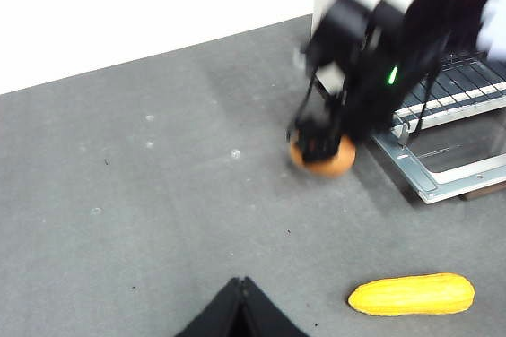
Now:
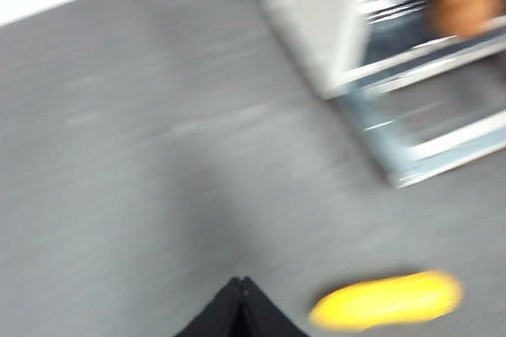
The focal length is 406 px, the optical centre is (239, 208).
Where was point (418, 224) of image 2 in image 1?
[442, 238]
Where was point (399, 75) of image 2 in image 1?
[425, 119]
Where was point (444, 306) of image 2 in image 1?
[468, 302]
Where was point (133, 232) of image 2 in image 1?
[191, 230]
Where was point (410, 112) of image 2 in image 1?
[434, 150]
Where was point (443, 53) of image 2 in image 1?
[463, 104]
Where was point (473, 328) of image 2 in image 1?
[493, 325]
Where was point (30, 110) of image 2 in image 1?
[112, 134]
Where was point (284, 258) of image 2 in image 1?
[322, 258]
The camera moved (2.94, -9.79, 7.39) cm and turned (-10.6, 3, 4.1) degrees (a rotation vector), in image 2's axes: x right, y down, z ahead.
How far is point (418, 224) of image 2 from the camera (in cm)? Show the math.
Same point in image 1: (442, 238)
Lens distortion: small
Corrected for the turn = (442, 238) rotated by (10.6, -3, -4.1) degrees = (416, 149)
Parallax in y = 149 - 224 = -75 px
Pixels from centre = 149 - 208 = -59 px
Depth = (focal length * move down - pixels from centre * move ahead) / parallax = (406 * (-9.79) - (-59) * 7.39) / (-75) = (-3974.74 - (-436.01)) / (-75) = -3538.73 / (-75) = 47.2 cm
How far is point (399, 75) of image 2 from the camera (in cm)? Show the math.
Same point in image 1: (425, 119)
Lens distortion: small
Corrected for the turn = (425, 119) rotated by (10.6, -3, -4.1) degrees = (401, 26)
Parallax in y = 26 - 75 = -49 px
Pixels from centre = 26 - 208 = -182 px
Depth = (focal length * move down - pixels from centre * move ahead) / parallax = (406 * (-9.79) - (-182) * 7.39) / (-49) = (-3974.74 - (-1344.98)) / (-49) = -2629.76 / (-49) = 53.7 cm
